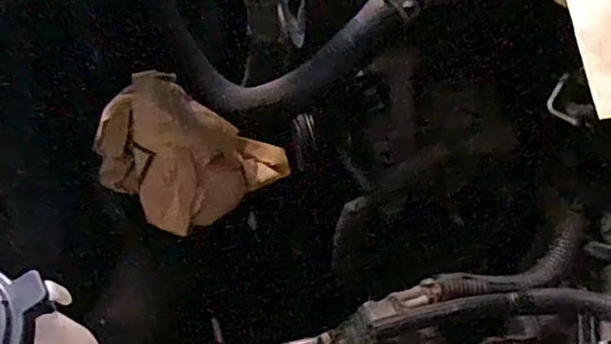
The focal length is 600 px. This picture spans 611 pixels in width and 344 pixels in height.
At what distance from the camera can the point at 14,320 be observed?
178 mm

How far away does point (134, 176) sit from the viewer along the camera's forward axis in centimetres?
31.0

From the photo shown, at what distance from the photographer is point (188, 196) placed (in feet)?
1.036

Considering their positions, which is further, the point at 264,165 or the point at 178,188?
the point at 264,165

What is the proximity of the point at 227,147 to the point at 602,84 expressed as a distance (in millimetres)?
189

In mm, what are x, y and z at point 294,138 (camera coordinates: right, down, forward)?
(-8, -24, 431)

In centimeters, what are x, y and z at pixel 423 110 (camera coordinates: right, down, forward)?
(8.7, -4.5, 43.9)

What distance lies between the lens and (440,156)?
44.5 cm

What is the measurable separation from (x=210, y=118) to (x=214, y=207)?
0.161ft

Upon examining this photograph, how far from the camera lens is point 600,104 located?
0.270 metres

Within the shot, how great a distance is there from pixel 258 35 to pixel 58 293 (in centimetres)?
25.8

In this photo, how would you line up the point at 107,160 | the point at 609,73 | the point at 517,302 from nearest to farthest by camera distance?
the point at 609,73 < the point at 107,160 < the point at 517,302

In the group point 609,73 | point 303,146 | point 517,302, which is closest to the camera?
point 609,73

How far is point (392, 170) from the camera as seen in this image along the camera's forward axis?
0.440m

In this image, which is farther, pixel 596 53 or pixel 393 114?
pixel 393 114

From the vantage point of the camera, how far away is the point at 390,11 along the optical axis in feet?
1.139

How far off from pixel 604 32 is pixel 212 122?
200 mm

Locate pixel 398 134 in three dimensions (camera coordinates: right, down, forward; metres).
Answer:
(0.068, -0.028, 0.438)

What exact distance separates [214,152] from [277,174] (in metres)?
0.045

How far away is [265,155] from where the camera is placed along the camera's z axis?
1.160 ft

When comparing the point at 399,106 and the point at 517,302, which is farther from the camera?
the point at 399,106

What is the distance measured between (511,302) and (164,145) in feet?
0.707

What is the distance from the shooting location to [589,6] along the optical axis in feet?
0.903
